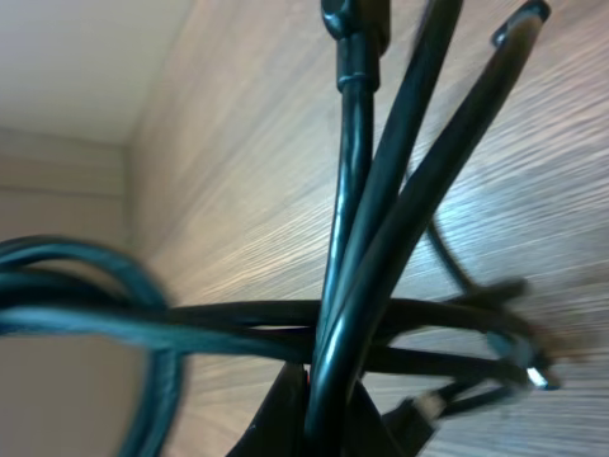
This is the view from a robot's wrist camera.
Q1. How far does the camera sit from pixel (178, 38)?
A) 1142 mm
B) 4302 mm
C) 588 mm
D) 2216 mm
A1. C)

Q2. How far does the camera sit from pixel (174, 144)?
A) 242 mm
B) 378 mm
C) 155 mm
D) 590 mm
A2. D)

Q3. How far does the camera sit from pixel (462, 282)?
A) 332 mm
B) 209 mm
C) 529 mm
D) 131 mm
A3. B)

Q4. How far does the camera sit from pixel (567, 166)?
A) 92 mm
B) 168 mm
A4. B)

Q5. How far does the camera sit from pixel (182, 206)?
A) 1041 mm
B) 3606 mm
C) 560 mm
D) 1938 mm
A5. C)

